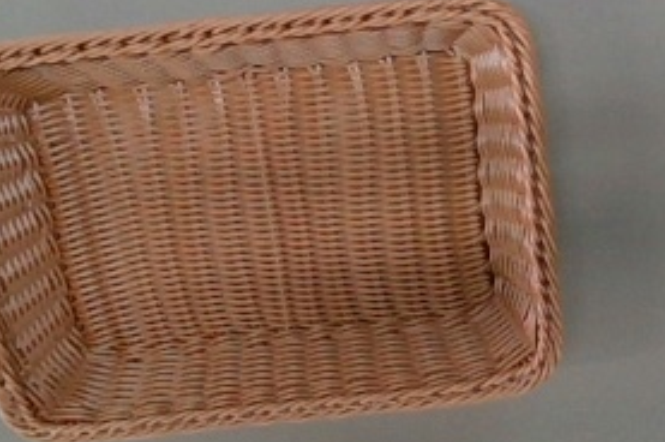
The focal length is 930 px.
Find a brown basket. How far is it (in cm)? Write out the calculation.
Pixel: (267, 217)
Opposite edges: (222, 19), (264, 420)
Size in pixels = √((264 - 222)² + (420 - 19)²) = 403 px
Actual size ≈ 24.0 cm
Depth = focal length × actual size / size in pixels = 930 × 24.0 / 403 = 55.4 cm
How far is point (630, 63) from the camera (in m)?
0.573
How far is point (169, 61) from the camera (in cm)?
53.5
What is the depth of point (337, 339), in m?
0.597
